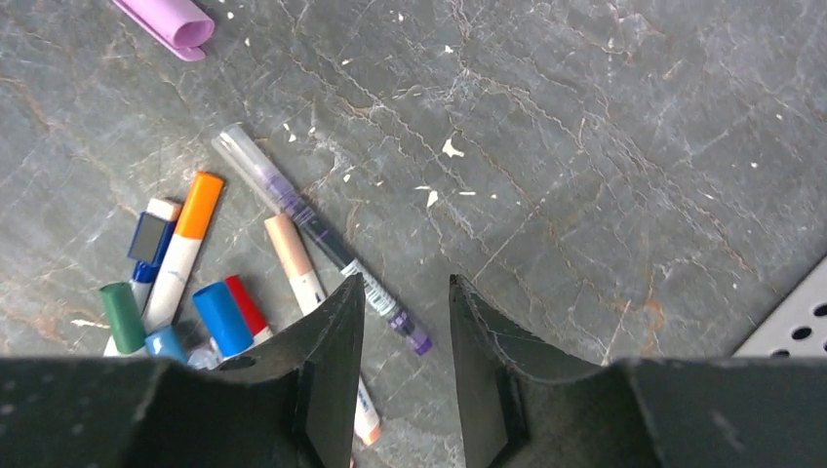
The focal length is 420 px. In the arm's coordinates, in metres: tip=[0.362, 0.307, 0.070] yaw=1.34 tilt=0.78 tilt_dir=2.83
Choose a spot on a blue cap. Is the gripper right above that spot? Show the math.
Blue cap: pixel (214, 299)
Spot straight below the gripper: (399, 256)
Offset right in the image ~ -0.080 m
Offset up in the image ~ -0.014 m
Image right, in the arm's axes = (cos(yaw), sin(yaw)) = (cos(1.34), sin(1.34)) = (0.229, 0.973)
Image up, in the arm's axes = (-sin(yaw), cos(yaw)) = (-0.973, 0.229)
Move = offset right * image right + offset up * image up = -0.080 * (0.229, 0.973) + (-0.014) * (-0.973, 0.229) = (-0.005, -0.081) m
Target = tip + move = (0.362, 0.307) + (-0.005, -0.081) = (0.357, 0.226) m
Distance to move = sqrt((-0.005)**2 + (-0.081)**2) = 0.081 m
Lined up (within 0.02 m)? 0.081 >= 0.02, so no
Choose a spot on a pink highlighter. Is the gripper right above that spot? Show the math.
Pink highlighter: pixel (174, 19)
Spot straight below the gripper: (399, 256)
Offset right in the image ~ -0.093 m
Offset up in the image ~ 0.101 m
Image right, in the arm's axes = (cos(yaw), sin(yaw)) = (cos(1.34), sin(1.34)) = (0.229, 0.973)
Image up, in the arm's axes = (-sin(yaw), cos(yaw)) = (-0.973, 0.229)
Move = offset right * image right + offset up * image up = -0.093 * (0.229, 0.973) + 0.101 * (-0.973, 0.229) = (-0.120, -0.067) m
Target = tip + move = (0.362, 0.307) + (-0.120, -0.067) = (0.242, 0.240) m
Distance to move = sqrt((-0.120)**2 + (-0.067)**2) = 0.137 m
Lined up (within 0.02 m)? 0.137 >= 0.02, so no
